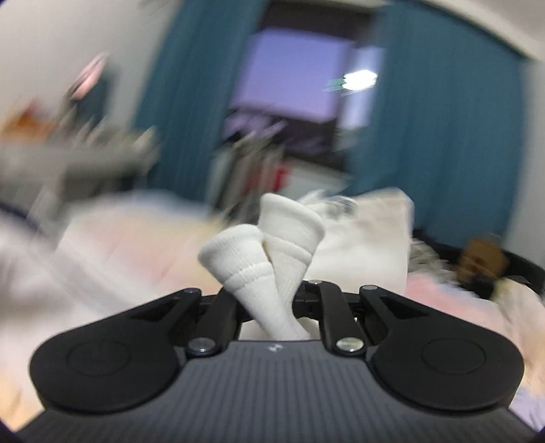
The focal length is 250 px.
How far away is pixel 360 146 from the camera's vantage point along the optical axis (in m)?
1.492

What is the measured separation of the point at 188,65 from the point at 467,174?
2374 mm

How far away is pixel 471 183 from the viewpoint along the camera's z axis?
54.08 inches

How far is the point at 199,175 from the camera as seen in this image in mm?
1901

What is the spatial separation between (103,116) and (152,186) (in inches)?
30.11

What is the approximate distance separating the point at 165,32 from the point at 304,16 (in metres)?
1.343

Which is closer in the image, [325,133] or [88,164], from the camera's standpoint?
[88,164]

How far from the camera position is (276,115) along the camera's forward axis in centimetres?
195.8

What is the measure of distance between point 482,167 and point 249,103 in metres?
1.908

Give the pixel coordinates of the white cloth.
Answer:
(368,238)

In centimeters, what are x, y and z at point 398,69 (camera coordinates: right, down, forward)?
(84.1, -100.4, 141.1)

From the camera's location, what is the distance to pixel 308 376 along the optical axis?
0.160ft

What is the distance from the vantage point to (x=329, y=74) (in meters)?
1.799

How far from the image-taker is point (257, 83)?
1964mm

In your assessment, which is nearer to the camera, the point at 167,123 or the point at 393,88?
the point at 393,88

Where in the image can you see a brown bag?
(483, 262)

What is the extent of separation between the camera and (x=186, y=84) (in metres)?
1.859

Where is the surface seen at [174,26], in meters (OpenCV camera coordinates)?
(-1.006, -1.816, 1.812)
